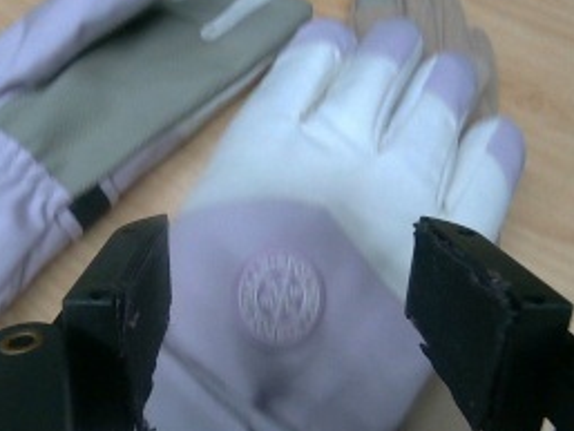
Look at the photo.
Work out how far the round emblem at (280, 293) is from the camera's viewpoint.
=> About 150 millimeters.
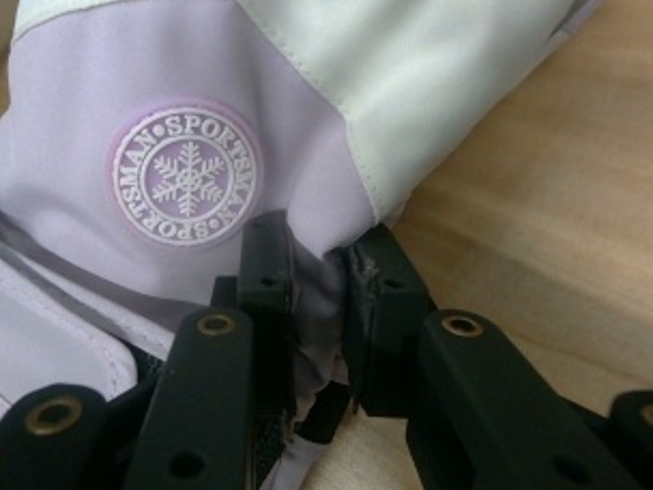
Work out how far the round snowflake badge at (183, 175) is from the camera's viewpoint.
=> About 83 millimeters.
